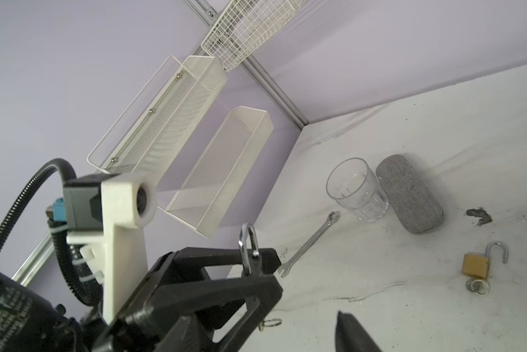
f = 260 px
(1) In a straight line, how far is the small brass padlock at column 476, row 266 from the fingertips? Use cm.
Solution: 35.2 cm, roughly.
